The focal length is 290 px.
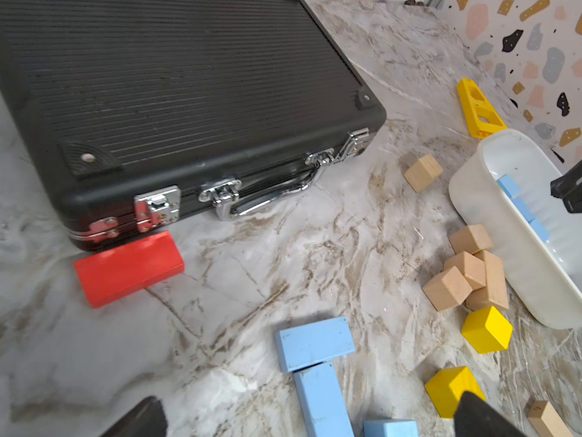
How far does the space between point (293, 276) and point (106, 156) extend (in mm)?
156

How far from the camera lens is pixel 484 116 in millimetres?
531

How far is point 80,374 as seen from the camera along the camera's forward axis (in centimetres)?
18.0

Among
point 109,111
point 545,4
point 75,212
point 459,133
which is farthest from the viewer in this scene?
point 545,4

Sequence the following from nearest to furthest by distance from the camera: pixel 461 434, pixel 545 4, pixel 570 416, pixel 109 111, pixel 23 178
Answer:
pixel 461 434
pixel 109 111
pixel 23 178
pixel 570 416
pixel 545 4

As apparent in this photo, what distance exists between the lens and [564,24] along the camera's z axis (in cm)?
56.6

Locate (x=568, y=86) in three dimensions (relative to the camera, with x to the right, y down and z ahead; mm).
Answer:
(565, -250, 576)

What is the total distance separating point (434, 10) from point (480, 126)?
37.5cm

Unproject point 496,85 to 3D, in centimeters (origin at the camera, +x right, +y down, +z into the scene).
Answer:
(45.3, -27.2, 63.4)

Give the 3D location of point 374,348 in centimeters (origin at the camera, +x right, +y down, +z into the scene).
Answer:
(7.6, 10.9, 24.8)

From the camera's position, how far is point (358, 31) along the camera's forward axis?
511 mm

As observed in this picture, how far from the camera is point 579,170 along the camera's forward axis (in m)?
0.238

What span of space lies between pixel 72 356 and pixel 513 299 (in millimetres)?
440

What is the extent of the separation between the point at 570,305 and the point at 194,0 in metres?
0.472

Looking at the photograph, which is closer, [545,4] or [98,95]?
[98,95]

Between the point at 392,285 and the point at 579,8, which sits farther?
the point at 579,8

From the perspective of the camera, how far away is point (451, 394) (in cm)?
22.2

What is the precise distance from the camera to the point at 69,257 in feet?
0.686

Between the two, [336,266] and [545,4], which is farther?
[545,4]

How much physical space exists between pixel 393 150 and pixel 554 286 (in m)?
0.236

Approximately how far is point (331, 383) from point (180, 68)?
252 mm

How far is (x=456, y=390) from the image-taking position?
222 millimetres

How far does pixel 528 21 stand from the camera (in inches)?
23.89
